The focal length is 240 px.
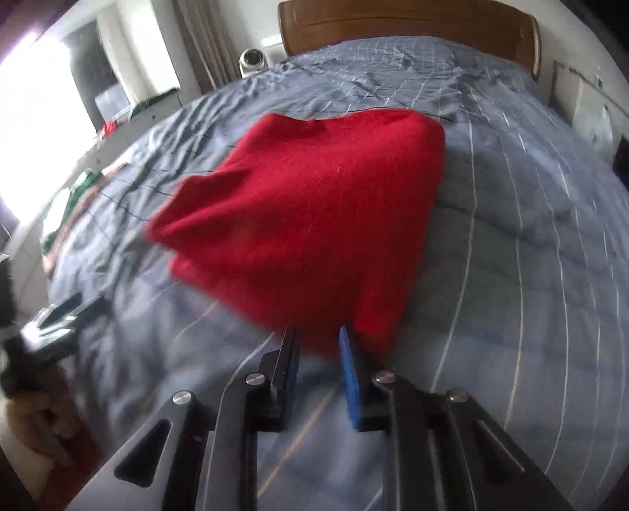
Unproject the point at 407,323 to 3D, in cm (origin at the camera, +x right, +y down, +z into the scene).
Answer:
(4.9, 3.0, 12.3)

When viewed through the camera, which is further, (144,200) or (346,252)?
(144,200)

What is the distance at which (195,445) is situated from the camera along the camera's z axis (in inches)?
1.94

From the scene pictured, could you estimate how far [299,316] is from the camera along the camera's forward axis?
117mm

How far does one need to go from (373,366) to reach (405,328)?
0.156ft

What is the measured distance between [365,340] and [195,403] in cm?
7.9

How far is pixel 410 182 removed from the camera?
13.4cm

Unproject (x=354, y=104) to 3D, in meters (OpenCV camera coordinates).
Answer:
(0.064, -0.281, 0.344)

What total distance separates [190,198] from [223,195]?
0.026m

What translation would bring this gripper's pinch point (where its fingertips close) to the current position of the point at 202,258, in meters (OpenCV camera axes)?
(-0.069, -0.042, 0.003)

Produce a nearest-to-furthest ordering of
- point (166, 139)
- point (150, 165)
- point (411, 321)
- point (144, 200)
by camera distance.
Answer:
1. point (411, 321)
2. point (144, 200)
3. point (150, 165)
4. point (166, 139)

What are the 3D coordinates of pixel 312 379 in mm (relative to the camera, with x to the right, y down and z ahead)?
(-2, 55, 111)

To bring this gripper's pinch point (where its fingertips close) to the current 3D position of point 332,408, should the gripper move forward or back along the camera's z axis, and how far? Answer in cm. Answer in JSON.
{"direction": "back", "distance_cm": 2.8}

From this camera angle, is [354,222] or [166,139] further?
[166,139]

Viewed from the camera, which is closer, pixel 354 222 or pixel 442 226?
pixel 354 222

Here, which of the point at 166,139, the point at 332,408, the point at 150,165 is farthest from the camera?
the point at 166,139

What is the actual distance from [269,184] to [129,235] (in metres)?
0.218

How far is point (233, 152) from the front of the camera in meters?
0.204

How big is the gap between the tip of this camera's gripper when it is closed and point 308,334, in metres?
0.014

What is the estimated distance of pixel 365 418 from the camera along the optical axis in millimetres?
60

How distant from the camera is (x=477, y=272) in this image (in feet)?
0.435

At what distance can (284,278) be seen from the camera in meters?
0.118

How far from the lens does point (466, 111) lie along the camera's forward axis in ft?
0.948

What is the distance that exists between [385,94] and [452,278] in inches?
17.01

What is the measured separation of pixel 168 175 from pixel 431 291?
38.1cm

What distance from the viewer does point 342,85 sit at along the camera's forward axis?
457 mm

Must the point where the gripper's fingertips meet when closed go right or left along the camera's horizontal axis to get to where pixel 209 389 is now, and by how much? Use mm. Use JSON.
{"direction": "left", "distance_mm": 62}
